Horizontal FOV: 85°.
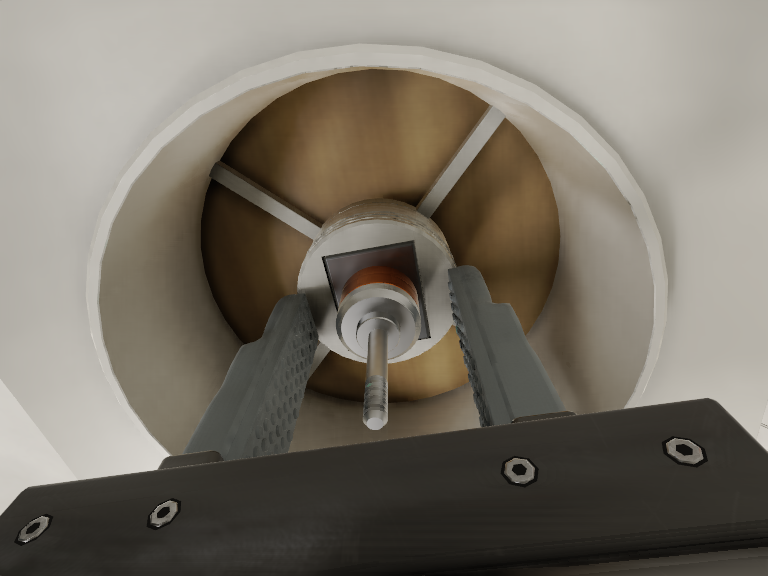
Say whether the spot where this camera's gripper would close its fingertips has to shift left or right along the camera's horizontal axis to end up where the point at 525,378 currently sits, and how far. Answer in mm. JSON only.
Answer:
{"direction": "right", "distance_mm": 31}

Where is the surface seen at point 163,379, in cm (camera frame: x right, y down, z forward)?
(-7.5, 3.1, 14.2)

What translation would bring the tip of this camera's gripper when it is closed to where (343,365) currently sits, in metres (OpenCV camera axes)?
(-0.018, 0.031, 0.050)

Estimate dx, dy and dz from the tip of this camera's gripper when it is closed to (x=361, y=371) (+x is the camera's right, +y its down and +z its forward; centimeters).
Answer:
(-1.0, 3.5, 5.1)

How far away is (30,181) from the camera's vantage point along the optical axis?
103mm

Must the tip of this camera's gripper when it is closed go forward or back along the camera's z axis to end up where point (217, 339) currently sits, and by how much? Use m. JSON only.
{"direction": "forward", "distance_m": 0.027}

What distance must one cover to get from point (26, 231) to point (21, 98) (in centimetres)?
3.3

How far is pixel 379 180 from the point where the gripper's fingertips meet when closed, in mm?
48

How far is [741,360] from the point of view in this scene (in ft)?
0.413

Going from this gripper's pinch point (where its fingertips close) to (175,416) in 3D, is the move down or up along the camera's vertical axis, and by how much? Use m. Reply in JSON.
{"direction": "down", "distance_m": 0.038}

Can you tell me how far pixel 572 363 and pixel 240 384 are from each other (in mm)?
117

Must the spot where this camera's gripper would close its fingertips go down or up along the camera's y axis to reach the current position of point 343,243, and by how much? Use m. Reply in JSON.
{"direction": "up", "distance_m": 0.021}

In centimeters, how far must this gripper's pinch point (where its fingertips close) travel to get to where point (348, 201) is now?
4.4

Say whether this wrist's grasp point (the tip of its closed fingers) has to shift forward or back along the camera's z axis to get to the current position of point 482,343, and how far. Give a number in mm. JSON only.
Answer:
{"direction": "back", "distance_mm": 49}

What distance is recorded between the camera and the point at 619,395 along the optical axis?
12.8 cm

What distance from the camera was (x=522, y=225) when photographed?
0.170 m

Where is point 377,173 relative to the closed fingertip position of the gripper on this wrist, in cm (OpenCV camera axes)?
(-0.1, -5.0, 0.8)

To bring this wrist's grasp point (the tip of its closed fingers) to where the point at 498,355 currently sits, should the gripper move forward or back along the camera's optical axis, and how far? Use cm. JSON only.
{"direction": "back", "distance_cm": 5.6}

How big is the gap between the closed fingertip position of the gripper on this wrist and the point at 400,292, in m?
0.021

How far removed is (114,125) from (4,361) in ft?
0.282
